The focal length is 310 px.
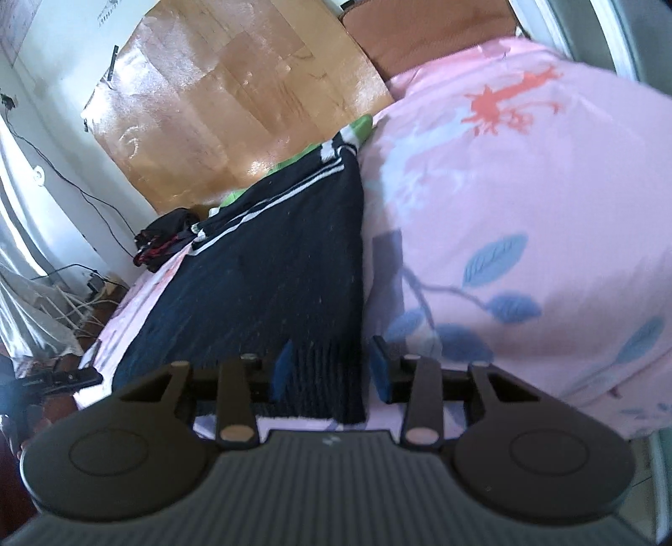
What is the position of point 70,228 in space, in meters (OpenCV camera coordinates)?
(-0.886, -0.144, 0.813)

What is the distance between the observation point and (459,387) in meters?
0.08

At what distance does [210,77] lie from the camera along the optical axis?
60.6 centimetres

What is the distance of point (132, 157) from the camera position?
783mm

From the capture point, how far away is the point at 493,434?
5.1 cm

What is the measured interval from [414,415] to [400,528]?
0.03 meters

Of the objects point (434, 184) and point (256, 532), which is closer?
point (256, 532)

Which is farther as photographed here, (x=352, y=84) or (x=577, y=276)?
(x=352, y=84)

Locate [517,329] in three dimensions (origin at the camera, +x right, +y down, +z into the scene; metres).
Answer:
(0.082, 0.025, 0.116)

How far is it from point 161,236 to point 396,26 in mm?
754

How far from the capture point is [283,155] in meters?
0.71

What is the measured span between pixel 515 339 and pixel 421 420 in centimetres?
8.0

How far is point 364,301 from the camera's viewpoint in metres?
0.19

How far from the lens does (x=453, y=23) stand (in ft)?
1.43

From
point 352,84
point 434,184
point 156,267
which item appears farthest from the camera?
point 156,267

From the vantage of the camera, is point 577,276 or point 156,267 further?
point 156,267

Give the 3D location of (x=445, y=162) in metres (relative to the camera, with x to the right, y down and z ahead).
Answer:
(0.104, -0.094, 0.252)

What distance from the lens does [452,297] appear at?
0.15 metres

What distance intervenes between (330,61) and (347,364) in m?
0.62

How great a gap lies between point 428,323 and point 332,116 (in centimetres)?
60.0

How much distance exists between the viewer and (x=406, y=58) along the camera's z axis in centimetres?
51.0

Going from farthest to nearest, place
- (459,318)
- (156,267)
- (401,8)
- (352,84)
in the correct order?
(156,267) > (352,84) > (401,8) > (459,318)

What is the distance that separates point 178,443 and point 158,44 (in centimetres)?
86.9
